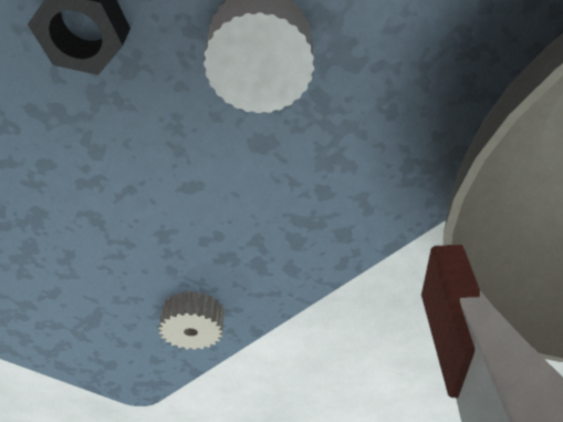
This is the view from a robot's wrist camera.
How far across, left or right, is the nut from the jaws? (Unit: m)
Answer:
0.053m to the left, more or less.
The nut — how far ahead of the fingertips along the approach axis? (Unit: m)
Answer:
Still 0.103m.
Could you tell me how far to the left or right the spot at (268, 373) is from the fingers? (Unit: m)
Answer:
0.009m to the right, more or less.
from the fingertips, is the gear under 0.079m away
Answer yes or no.
Answer:
No
